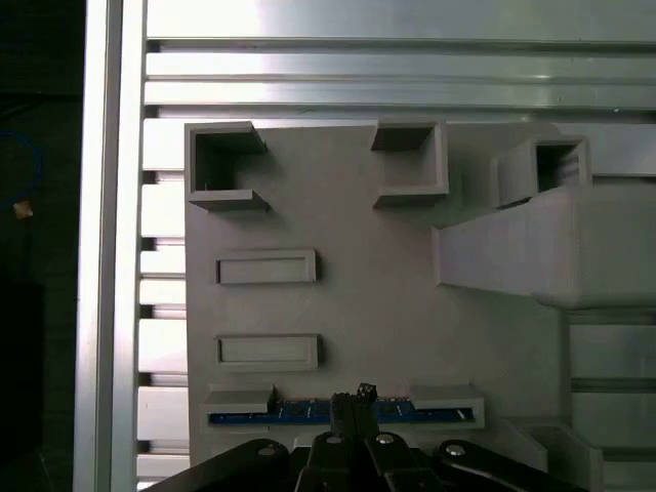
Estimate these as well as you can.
### Of the spot at pixel (x=417, y=40) and the spot at pixel (x=53, y=164), which has the smaller depth?
(A) the spot at pixel (x=53, y=164)
(B) the spot at pixel (x=417, y=40)
(B)

### Estimate depth: the slatted counter located at (x=309, y=92).
(A) 24 cm
(B) 43 cm
(A)

### From the camera, how far is the grey holder tray located at (x=379, y=306)?
(A) 14 cm
(B) 66 cm
(C) 23 cm
(D) 39 cm
(C)

### What's the camera's distance to the spot at pixel (x=192, y=32)?
(A) 49 cm
(B) 24 cm
(C) 70 cm
(D) 35 cm
(B)

### How far off is the spot at pixel (x=605, y=355) from whoever took this picture?
(A) 23 cm
(B) 8 cm
(C) 40 cm
(D) 14 cm
(A)

### depth from camera for the spot at pixel (x=453, y=165)
(A) 23 cm
(B) 64 cm
(C) 45 cm
(D) 32 cm
(A)

### How far from the camera would you say the spot at pixel (x=317, y=92) is?
(A) 12 cm
(B) 6 cm
(C) 49 cm
(D) 24 cm
(D)

### Say how far the grey holder tray located at (x=379, y=306) is from the slatted counter located at (x=309, y=92).
(A) 6 cm
(B) 19 cm
(C) 13 cm
(D) 9 cm
(C)

